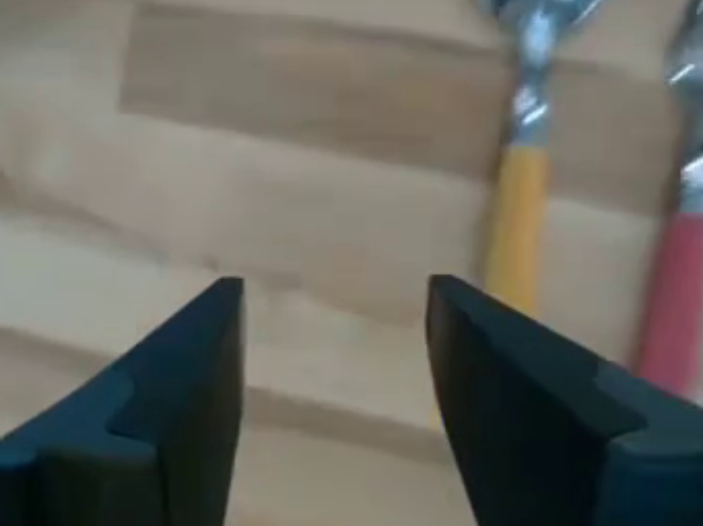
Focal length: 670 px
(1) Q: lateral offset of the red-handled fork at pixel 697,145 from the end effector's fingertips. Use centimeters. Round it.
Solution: 12cm to the right
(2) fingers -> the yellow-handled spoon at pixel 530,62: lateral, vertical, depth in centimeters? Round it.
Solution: 7cm to the right; 2cm up; 12cm forward
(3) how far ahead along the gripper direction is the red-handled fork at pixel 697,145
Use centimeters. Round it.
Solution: 11cm
